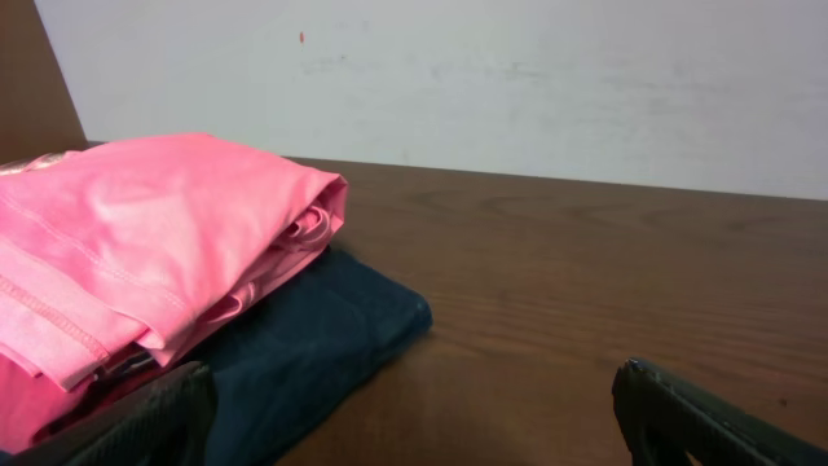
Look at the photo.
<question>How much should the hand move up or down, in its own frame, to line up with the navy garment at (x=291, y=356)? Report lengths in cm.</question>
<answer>9.2 down</answer>
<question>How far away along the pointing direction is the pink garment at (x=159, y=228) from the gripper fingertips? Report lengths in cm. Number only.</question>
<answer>13.0</answer>
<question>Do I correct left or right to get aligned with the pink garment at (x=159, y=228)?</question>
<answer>left</answer>
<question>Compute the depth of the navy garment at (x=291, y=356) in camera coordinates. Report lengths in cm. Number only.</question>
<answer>23.3</answer>
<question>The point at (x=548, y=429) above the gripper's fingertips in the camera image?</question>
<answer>no</answer>
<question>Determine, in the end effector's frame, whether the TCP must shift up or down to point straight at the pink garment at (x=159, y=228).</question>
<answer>down</answer>
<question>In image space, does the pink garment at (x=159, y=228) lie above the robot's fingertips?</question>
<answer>yes</answer>
